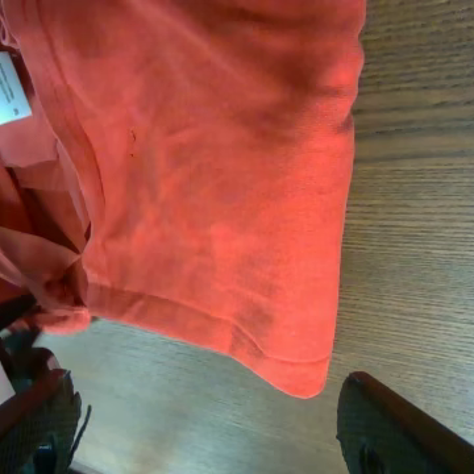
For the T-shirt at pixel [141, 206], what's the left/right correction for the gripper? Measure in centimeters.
3.3 cm to the left.
